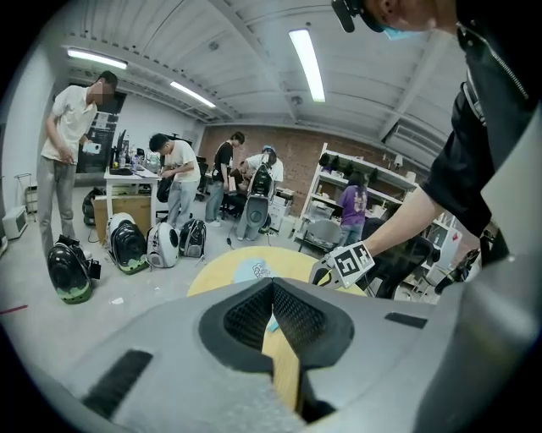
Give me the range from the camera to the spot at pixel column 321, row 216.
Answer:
2.3 m.
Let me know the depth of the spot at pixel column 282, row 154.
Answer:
Estimated at 3.2 m.
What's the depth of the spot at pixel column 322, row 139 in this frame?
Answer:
It's roughly 2.7 m from the lens.
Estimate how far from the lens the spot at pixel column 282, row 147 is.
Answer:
Approximately 3.2 m.
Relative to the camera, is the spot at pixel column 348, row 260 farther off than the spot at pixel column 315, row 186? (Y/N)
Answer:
N
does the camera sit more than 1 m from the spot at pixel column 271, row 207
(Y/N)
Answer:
Y
